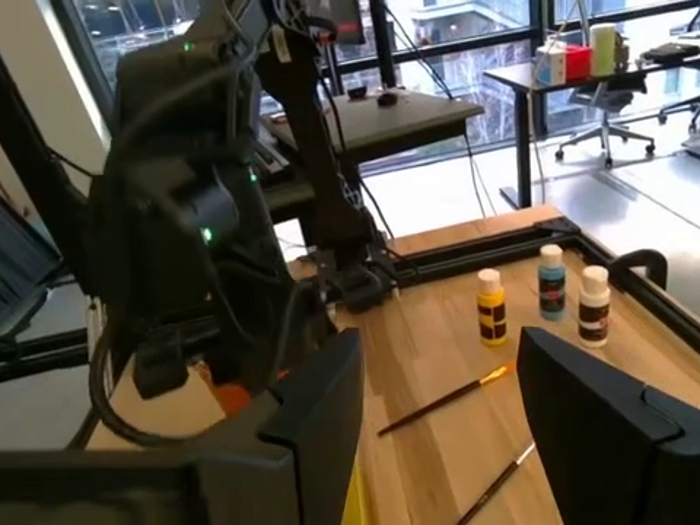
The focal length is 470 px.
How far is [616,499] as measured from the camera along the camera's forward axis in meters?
0.06

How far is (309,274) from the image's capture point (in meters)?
0.84

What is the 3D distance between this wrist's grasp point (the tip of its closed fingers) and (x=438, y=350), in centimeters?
51.9

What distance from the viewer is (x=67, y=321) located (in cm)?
276.0

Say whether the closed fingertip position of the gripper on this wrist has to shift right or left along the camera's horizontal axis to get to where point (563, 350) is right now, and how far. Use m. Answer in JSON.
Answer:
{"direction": "right", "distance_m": 0.017}

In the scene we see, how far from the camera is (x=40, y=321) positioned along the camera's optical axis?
111.50 inches

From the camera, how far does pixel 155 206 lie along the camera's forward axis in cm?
23.7

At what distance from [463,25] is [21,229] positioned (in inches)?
126.15

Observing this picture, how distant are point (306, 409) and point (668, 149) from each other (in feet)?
12.77

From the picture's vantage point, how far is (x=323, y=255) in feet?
2.69

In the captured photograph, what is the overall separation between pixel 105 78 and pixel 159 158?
376.4cm

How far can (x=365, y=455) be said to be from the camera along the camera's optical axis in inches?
19.30

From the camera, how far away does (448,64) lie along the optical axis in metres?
3.48

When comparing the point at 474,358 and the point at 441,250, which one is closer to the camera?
the point at 474,358

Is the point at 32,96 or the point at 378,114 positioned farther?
the point at 32,96

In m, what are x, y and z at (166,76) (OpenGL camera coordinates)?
(-0.105, 0.108, -0.286)

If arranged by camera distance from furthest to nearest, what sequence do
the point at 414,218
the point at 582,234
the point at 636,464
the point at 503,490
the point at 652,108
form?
the point at 652,108, the point at 414,218, the point at 582,234, the point at 503,490, the point at 636,464

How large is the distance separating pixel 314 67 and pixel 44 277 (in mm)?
3193

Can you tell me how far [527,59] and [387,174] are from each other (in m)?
1.37

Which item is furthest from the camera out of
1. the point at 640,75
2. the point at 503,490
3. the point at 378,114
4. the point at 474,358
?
the point at 640,75

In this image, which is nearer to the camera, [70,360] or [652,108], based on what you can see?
[70,360]

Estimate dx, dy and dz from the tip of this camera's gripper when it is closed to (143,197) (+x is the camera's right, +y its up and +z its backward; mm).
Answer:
(-120, 49, -129)

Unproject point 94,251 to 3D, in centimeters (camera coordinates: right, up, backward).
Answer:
(-12.6, 0.5, -24.9)

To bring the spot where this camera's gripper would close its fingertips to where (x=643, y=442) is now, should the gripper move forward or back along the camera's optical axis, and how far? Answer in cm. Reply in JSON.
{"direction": "back", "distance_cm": 5.2}

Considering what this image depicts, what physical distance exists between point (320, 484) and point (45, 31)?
380.6 cm

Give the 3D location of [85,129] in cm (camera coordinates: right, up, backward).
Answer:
(-175.0, 89.1, -333.7)

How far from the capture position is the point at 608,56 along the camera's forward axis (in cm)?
212.6
